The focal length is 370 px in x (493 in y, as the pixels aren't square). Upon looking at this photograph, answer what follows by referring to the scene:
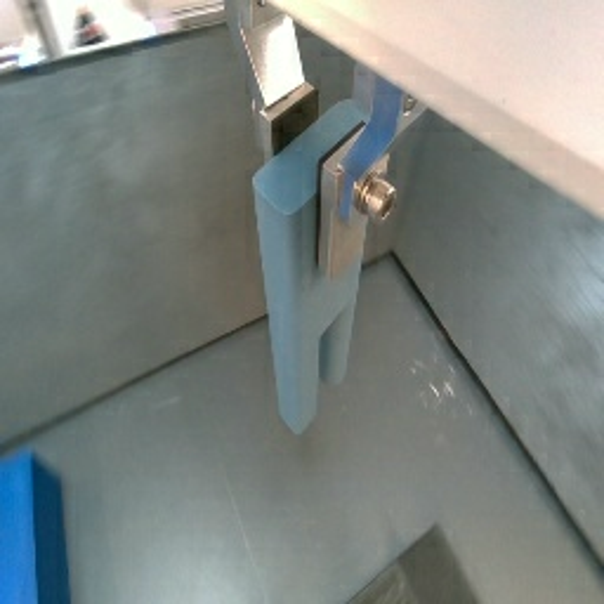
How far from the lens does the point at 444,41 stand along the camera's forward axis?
2.71 inches

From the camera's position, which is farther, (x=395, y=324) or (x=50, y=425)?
(x=395, y=324)

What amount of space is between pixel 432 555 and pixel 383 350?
154 millimetres

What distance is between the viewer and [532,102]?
6.2cm

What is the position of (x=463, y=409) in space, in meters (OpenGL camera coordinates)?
(0.165, -0.079, -0.358)

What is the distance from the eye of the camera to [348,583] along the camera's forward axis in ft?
0.94

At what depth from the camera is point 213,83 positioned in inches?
13.33

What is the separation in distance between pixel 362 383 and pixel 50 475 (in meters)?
0.28

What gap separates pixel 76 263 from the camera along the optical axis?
314 millimetres

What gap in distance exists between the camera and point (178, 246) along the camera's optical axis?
34.4cm

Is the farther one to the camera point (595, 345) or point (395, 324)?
point (395, 324)

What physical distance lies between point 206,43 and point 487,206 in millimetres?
303

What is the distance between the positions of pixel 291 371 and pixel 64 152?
0.814 ft

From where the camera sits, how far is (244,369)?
364mm

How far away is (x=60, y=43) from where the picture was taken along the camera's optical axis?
0.41 metres

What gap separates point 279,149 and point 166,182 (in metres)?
0.23

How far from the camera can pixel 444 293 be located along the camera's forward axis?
15.56 inches

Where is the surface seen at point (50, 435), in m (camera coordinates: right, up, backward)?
(-0.216, -0.088, -0.322)

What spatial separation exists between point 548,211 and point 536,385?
12.6 cm

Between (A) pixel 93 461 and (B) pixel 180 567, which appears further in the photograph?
(A) pixel 93 461

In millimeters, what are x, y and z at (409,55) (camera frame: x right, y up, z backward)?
(23, 37, -73)

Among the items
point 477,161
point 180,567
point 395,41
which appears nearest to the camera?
point 395,41

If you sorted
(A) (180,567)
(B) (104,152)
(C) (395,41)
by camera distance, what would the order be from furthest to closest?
(B) (104,152), (A) (180,567), (C) (395,41)
